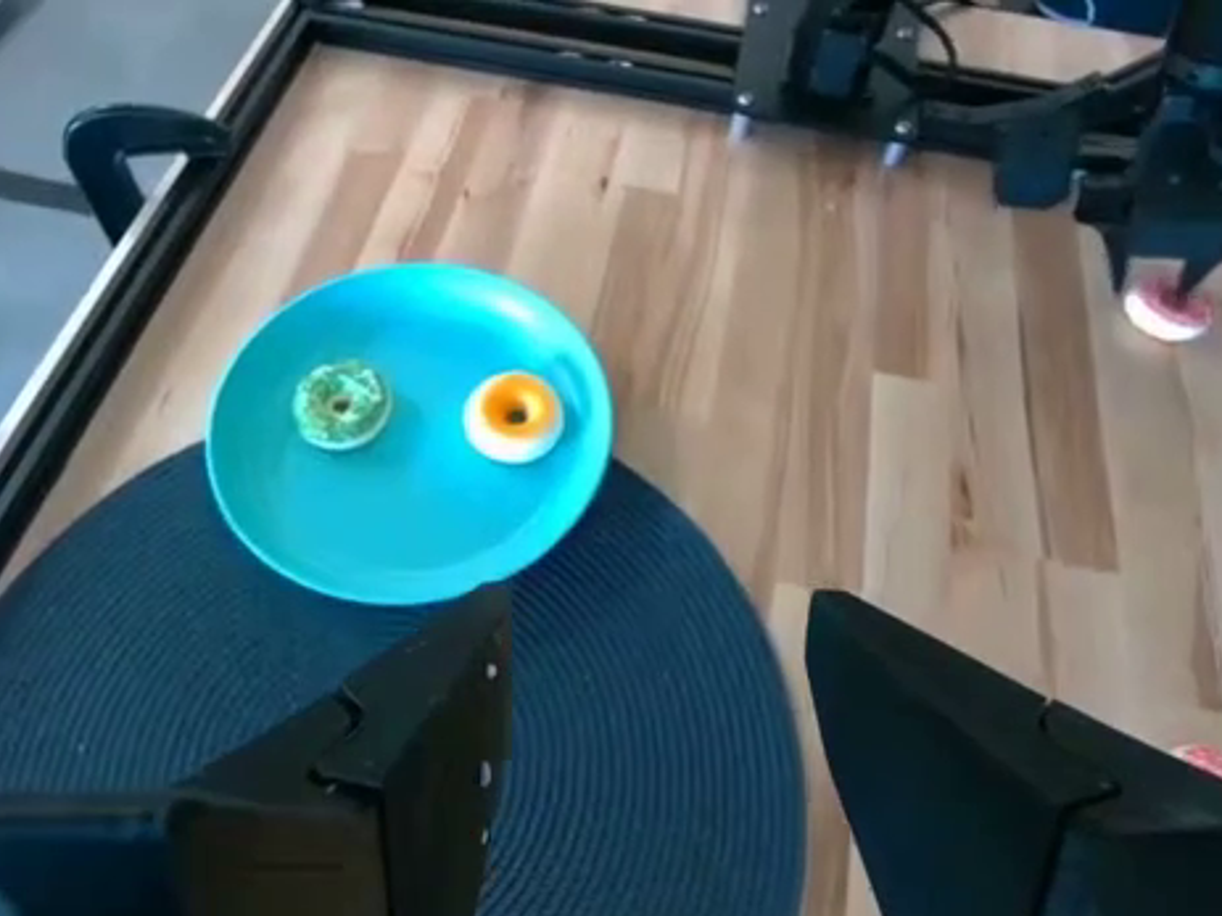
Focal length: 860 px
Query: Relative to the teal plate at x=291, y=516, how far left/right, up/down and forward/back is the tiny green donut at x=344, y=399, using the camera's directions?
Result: right: 2.2 centimetres, up: 6.0 centimetres, forward: 1.4 centimetres
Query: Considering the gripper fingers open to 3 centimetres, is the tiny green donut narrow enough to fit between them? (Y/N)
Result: N
